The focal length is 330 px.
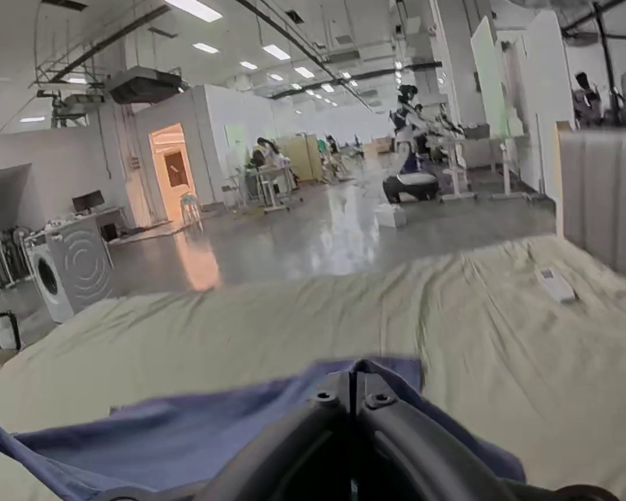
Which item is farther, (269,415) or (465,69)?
(465,69)

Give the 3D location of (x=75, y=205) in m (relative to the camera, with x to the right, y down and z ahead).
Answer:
(-5.259, -0.902, 6.106)

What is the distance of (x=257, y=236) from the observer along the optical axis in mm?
4301

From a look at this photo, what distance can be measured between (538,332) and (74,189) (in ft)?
27.592

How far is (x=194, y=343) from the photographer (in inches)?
32.53

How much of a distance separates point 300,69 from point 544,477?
8.417 metres

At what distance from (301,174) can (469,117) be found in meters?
3.842

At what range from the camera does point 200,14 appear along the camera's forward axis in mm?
3996

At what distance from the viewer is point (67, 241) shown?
91.49 inches

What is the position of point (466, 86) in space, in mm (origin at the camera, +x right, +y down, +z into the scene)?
(2588, -2846, 4809)

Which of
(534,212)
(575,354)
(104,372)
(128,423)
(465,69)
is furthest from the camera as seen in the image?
(465,69)

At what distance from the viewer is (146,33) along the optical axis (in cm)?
598.8

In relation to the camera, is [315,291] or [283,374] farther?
[315,291]

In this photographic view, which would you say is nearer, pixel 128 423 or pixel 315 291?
pixel 128 423

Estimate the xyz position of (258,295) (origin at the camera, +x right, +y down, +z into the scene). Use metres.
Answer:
(-0.177, 0.146, 1.053)

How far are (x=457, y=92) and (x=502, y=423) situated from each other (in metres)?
5.847

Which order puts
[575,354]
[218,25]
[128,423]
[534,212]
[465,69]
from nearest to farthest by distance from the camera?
1. [575,354]
2. [128,423]
3. [534,212]
4. [465,69]
5. [218,25]

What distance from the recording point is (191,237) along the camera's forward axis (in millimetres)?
5332

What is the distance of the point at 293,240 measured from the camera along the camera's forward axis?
12.018ft

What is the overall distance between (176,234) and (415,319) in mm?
5911

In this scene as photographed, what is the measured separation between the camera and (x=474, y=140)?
3.341 meters

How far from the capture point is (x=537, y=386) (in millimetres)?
406

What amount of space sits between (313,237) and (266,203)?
119.93 inches
